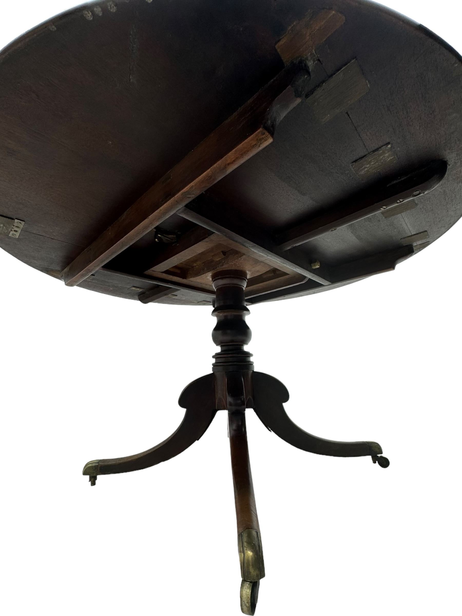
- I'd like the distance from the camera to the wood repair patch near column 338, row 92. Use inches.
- About 27 inches
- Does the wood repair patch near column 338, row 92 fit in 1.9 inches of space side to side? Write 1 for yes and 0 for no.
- 0
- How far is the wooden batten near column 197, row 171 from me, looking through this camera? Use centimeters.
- About 78 centimeters
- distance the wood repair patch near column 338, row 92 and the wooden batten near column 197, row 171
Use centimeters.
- About 30 centimeters
